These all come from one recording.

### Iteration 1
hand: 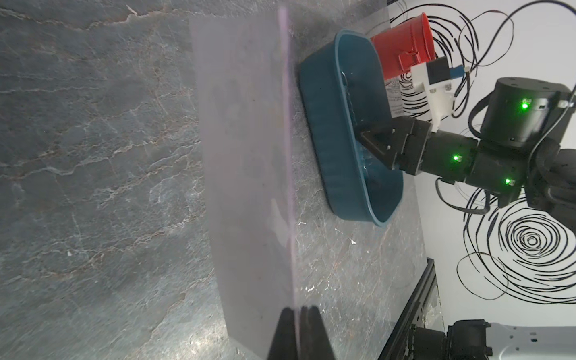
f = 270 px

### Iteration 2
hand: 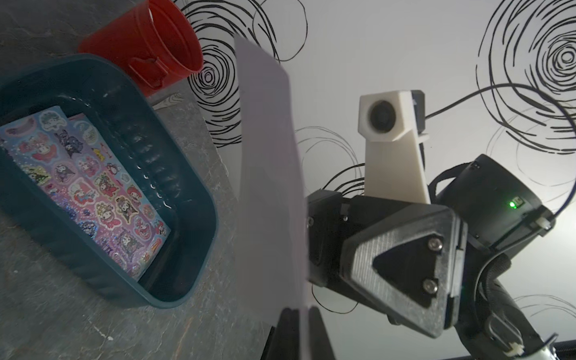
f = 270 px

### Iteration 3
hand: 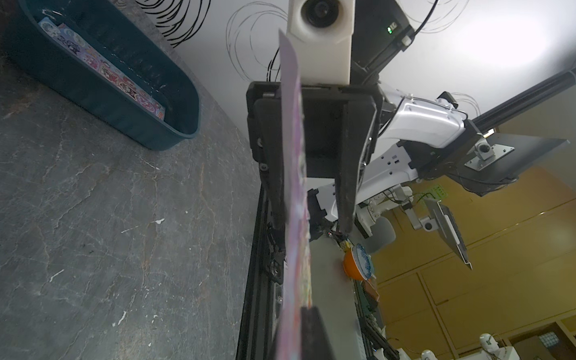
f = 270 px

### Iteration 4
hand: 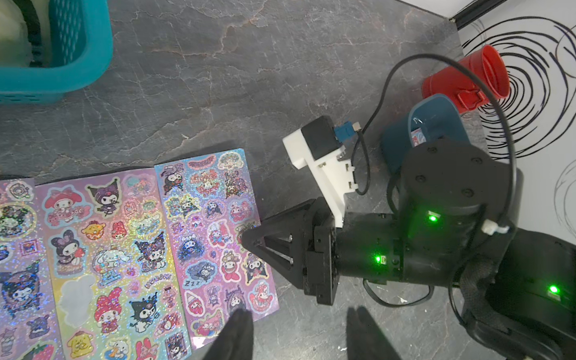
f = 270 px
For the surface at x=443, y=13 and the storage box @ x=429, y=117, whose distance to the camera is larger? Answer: The surface at x=443, y=13
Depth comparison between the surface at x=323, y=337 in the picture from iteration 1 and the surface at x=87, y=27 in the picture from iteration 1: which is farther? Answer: The surface at x=87, y=27 in the picture from iteration 1
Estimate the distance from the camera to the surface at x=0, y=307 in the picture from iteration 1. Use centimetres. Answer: 13.8 cm
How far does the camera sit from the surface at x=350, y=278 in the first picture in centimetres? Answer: 40.8 cm
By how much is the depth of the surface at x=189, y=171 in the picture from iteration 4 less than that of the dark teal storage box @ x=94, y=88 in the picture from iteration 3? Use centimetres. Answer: 4.6 cm
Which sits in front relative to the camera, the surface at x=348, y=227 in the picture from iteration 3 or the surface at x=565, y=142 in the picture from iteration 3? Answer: The surface at x=348, y=227 in the picture from iteration 3
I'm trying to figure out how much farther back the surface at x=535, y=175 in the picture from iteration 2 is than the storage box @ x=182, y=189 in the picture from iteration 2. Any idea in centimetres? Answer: 12.5 cm
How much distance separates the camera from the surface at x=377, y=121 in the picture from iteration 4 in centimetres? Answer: 45.1 cm
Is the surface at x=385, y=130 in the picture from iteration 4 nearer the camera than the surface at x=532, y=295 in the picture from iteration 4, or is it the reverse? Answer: The surface at x=532, y=295 in the picture from iteration 4
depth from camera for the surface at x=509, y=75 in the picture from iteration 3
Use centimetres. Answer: 72.3 cm
